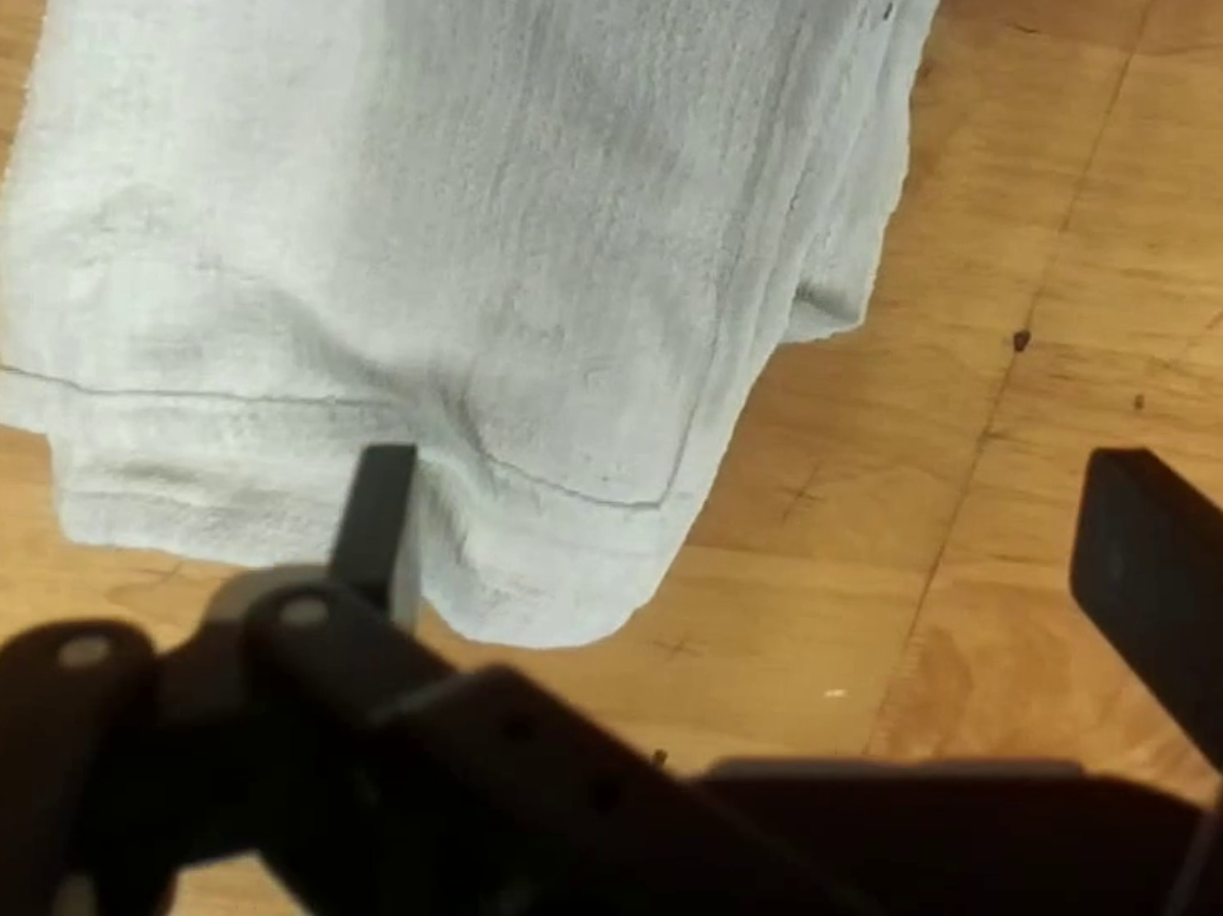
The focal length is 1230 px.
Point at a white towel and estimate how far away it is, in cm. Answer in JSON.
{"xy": [458, 163], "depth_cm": 29.1}
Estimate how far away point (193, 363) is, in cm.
28.7
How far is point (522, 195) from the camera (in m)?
0.297
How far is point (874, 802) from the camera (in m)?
0.093
